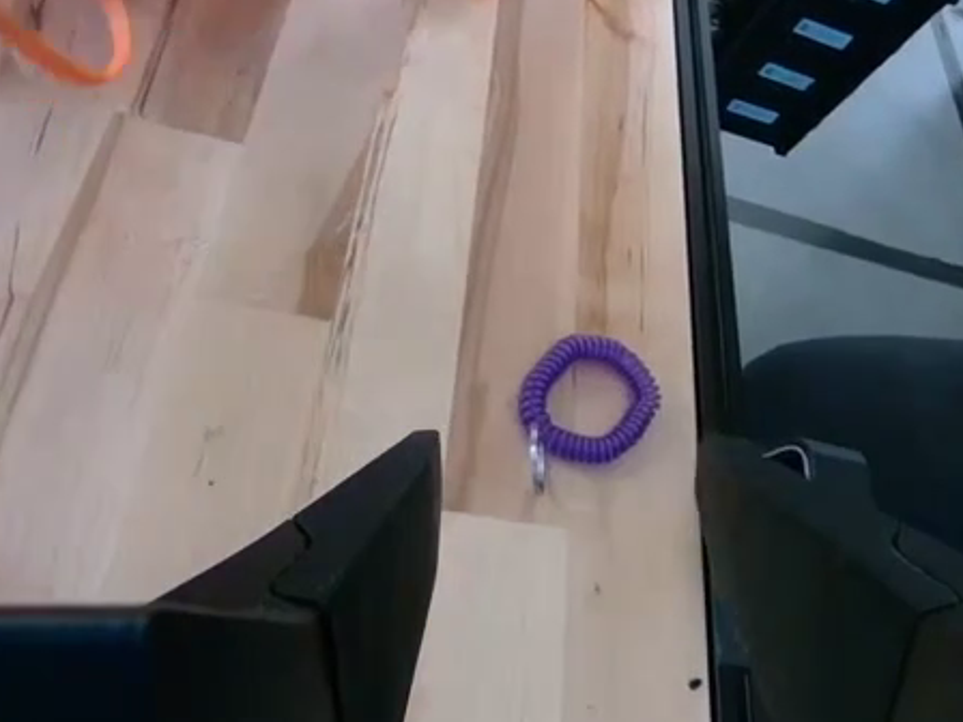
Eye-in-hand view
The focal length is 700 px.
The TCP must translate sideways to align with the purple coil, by 1.1cm to the right.
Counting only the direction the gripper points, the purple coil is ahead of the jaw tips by 11.5cm.
